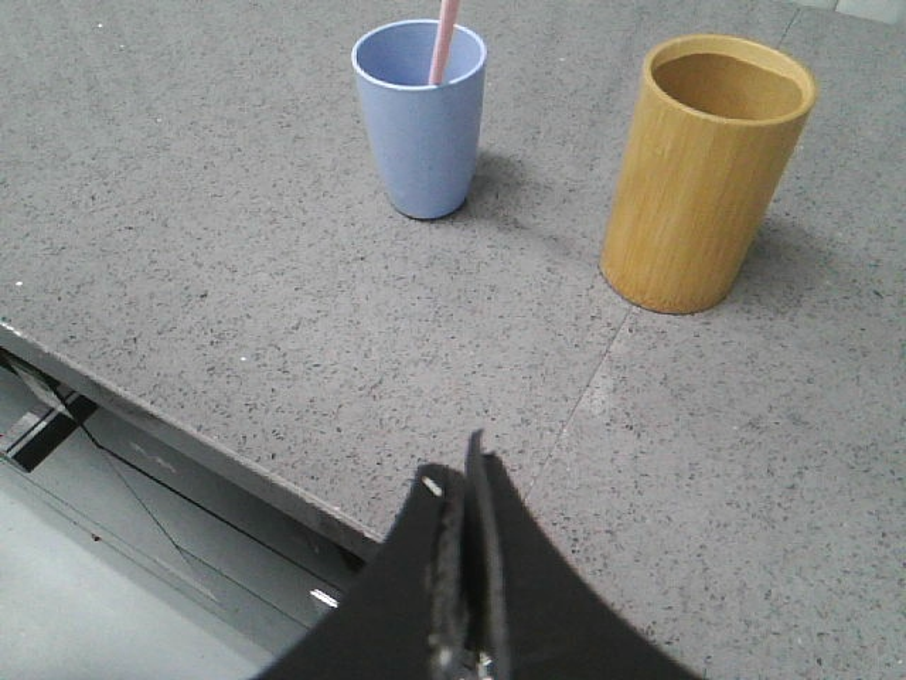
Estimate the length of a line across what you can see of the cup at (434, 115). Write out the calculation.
Physical size ≈ 7.1 cm
Opposite edges: (367, 129), (482, 106)
Apparent size = sqrt((482 - 367)^2 + (129 - 106)^2) = 117 px
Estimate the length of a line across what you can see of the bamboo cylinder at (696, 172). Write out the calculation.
Physical size ≈ 7.8 cm
Opposite edges: (628, 142), (767, 204)
Apparent size = sqrt((767 - 628)^2 + (204 - 142)^2) = 152 px
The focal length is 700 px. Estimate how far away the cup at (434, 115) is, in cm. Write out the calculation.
Depth = focal length * physical size / apparent size = 700 * 7.1 / 117 = 42.5 cm
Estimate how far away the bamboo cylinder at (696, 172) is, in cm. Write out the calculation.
Depth = focal length * physical size / apparent size = 700 * 7.8 / 152 = 35.9 cm
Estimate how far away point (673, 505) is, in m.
0.335
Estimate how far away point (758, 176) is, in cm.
33.8
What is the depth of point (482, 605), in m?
0.087
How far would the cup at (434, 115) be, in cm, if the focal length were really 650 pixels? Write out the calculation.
Depth = focal length * physical size / apparent size = 650 * 7.1 / 117 = 39.4 cm
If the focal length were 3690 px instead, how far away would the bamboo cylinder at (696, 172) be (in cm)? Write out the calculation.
Depth = focal length * physical size / apparent size = 3690 * 7.8 / 152 = 189.4 cm
